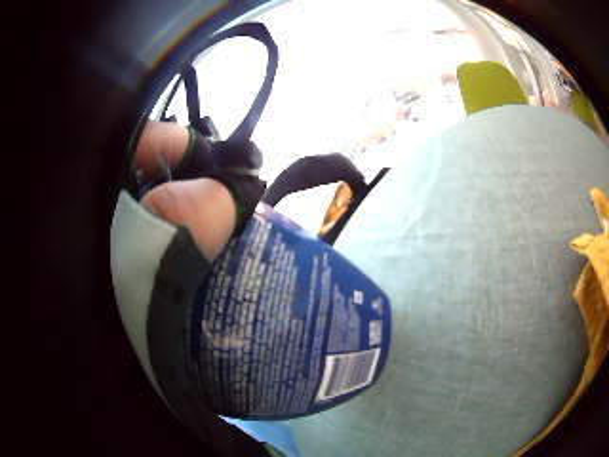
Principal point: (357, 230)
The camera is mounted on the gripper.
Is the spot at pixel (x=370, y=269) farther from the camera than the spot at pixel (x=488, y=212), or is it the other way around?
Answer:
The spot at pixel (x=370, y=269).
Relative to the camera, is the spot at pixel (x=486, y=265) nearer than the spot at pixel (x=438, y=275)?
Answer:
Yes.
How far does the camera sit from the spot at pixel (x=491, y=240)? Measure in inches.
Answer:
4.0 inches.
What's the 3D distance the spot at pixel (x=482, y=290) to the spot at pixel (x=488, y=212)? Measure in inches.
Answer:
3.1 inches.
